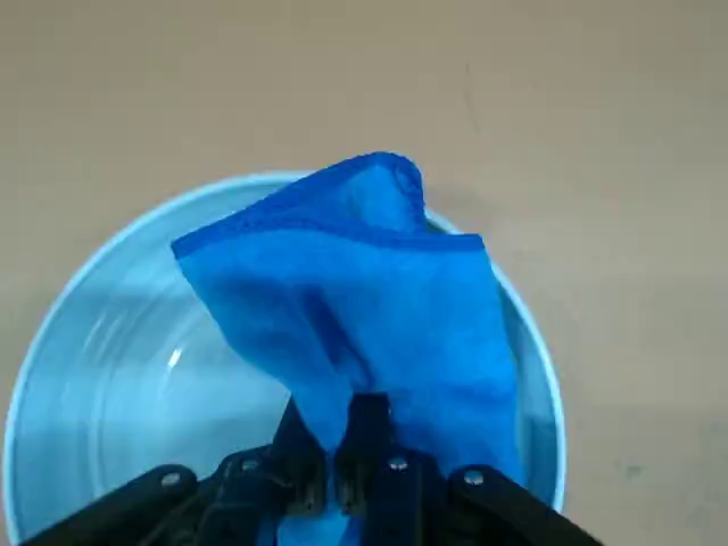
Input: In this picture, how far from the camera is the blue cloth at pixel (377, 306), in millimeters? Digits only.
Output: 129
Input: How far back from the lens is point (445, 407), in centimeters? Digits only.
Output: 13.2
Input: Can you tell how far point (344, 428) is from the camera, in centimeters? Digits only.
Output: 11.5
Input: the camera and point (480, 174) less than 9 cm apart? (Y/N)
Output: N
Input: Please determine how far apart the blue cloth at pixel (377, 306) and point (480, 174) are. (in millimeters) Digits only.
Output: 94
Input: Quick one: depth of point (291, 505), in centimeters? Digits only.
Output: 10.3
